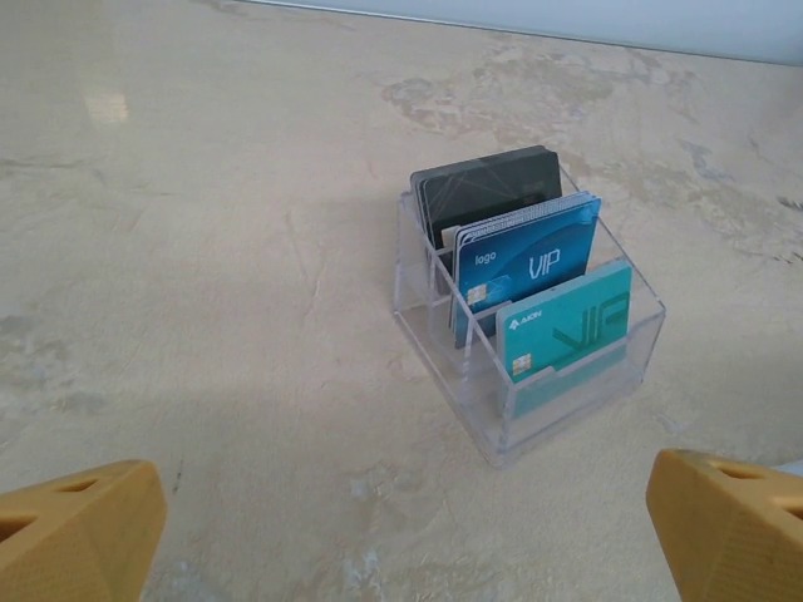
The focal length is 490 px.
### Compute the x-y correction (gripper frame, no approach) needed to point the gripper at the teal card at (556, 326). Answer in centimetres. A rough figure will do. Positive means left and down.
-7, 4

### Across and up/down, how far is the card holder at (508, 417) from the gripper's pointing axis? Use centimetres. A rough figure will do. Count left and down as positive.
-5, 6

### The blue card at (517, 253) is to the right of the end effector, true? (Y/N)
Y

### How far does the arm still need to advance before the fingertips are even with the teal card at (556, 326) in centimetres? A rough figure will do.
13

